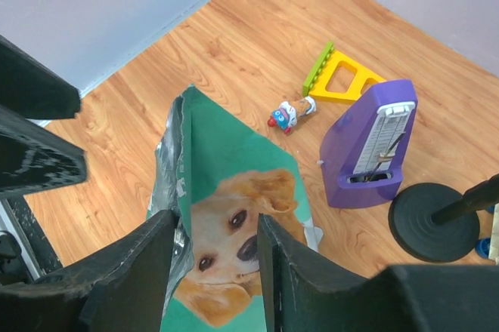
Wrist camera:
Question: Would the purple metronome located at x=363, y=150 go between two walls 0.05 metres apart?
A. Yes
B. No
Answer: B

Question: i need the depth for the purple metronome located at x=363, y=150
A. 0.36 metres
B. 0.68 metres
Answer: A

Question: Report the point-to-point distance between the purple metronome located at x=363, y=150 and the bag located at x=229, y=179.
A. 0.16 metres
B. 0.11 metres
C. 0.24 metres
Answer: C

